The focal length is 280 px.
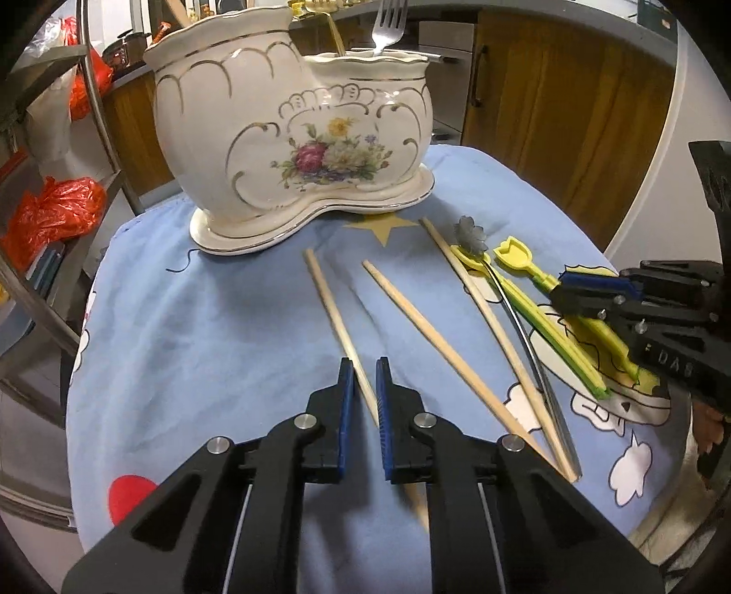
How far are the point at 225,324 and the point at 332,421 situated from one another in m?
0.093

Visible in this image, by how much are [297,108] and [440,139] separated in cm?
61.9

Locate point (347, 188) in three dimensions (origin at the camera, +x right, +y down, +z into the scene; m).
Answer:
(-0.009, -0.070, 0.168)

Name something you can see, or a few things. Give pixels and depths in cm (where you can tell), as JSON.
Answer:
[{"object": "two-compartment white porcelain utensil holder", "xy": [292, 136], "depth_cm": 12.1}, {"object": "steel fork", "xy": [389, 27]}, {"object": "blue cartoon-print cloth", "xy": [205, 320], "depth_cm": 14.3}, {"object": "clamped chopstick", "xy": [336, 315], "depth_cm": 14.6}]

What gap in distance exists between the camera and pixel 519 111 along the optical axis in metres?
0.377

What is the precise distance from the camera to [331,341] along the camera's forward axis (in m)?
0.138

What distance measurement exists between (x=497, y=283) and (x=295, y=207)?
0.427ft

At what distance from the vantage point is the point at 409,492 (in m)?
0.093

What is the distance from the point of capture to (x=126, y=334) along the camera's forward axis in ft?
0.429

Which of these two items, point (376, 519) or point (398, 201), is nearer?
point (376, 519)

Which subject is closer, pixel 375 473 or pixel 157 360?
pixel 375 473

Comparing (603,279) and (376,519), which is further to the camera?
(603,279)

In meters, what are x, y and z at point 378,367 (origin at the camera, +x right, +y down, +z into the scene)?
(0.007, 0.029, 0.119)

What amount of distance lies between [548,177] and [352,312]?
18.91 inches

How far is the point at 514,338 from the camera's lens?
0.450ft

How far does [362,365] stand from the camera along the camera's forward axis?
13.0cm

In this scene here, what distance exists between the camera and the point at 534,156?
400 mm

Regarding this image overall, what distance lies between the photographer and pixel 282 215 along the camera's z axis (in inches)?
6.32
